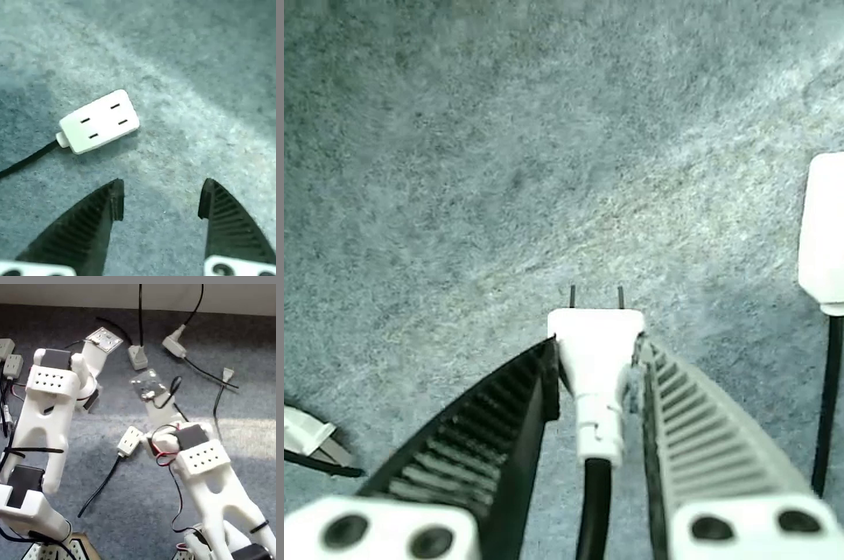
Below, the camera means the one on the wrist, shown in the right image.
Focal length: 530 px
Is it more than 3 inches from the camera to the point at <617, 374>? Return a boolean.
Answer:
True
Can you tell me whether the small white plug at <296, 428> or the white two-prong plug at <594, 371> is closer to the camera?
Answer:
The white two-prong plug
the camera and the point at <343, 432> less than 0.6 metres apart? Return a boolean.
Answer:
True
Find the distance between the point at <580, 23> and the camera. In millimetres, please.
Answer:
Approx. 181 millimetres
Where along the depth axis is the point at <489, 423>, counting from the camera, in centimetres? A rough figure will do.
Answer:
Approx. 10 centimetres
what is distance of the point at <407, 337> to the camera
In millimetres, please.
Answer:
Approx. 227 millimetres
